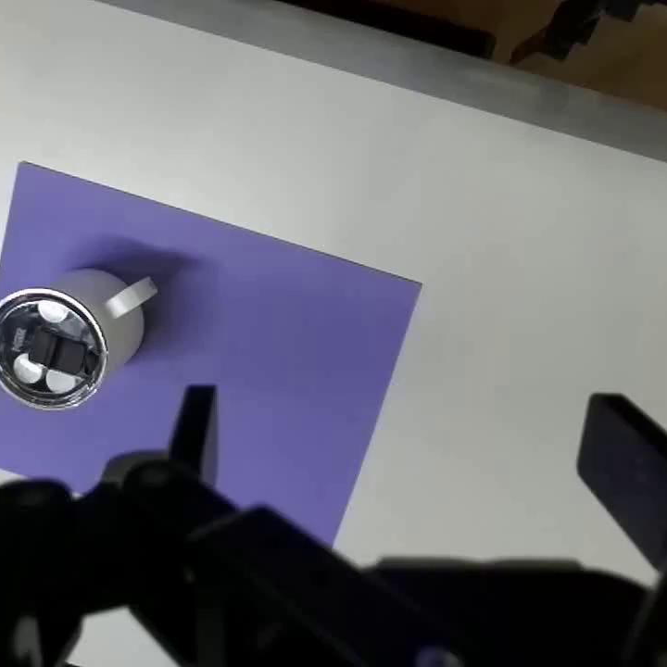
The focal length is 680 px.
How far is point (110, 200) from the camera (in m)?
0.531
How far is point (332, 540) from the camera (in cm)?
58.9
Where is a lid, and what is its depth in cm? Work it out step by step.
Position in the image: (39, 336)
Opposite edges: (14, 293), (75, 404)
Span in pixels = sqrt((75 - 14)^2 + (404 - 293)^2) = 127 px
Physical span ≈ 8.6 cm
Depth = focal length * physical span / span in pixels = 680 * 8.6 / 127 = 46.0 cm
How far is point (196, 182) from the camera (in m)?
0.524
